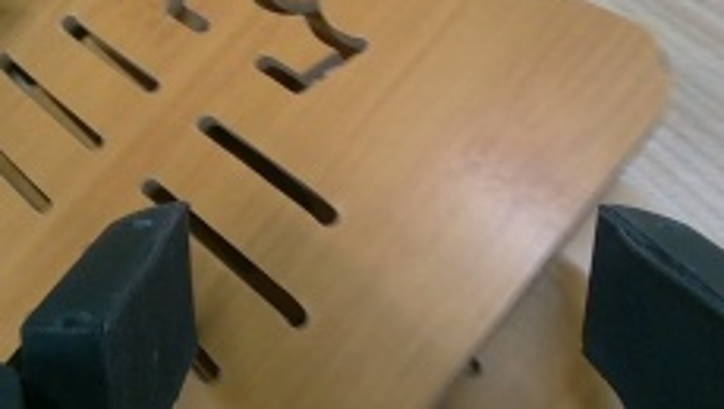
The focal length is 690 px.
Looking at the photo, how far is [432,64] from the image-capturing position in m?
0.104

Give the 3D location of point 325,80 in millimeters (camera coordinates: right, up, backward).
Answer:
(-6, 20, -110)

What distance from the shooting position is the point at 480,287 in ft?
0.299

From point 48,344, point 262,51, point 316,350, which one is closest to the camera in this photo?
point 48,344

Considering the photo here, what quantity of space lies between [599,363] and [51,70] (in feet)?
0.366

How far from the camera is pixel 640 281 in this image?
83mm

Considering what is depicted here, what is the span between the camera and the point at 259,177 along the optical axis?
0.345 ft

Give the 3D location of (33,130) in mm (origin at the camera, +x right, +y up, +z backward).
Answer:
(-62, 14, -127)

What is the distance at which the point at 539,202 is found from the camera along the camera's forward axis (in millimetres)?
93

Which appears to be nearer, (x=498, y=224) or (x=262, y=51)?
(x=498, y=224)

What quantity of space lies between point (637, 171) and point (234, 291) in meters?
0.079

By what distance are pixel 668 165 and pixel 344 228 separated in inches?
2.70

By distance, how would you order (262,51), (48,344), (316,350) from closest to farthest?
(48,344) → (316,350) → (262,51)

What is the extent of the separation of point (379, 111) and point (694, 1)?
76 mm

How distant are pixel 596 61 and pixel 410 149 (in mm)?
29

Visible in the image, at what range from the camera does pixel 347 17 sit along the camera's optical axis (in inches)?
4.54

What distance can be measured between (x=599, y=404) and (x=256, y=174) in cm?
5.9

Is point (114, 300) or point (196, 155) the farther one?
point (196, 155)

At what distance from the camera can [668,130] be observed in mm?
132

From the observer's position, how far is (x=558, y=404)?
95mm

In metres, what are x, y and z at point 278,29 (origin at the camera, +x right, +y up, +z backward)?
(-0.015, 0.030, -0.119)

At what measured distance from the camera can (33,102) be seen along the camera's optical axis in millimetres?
130
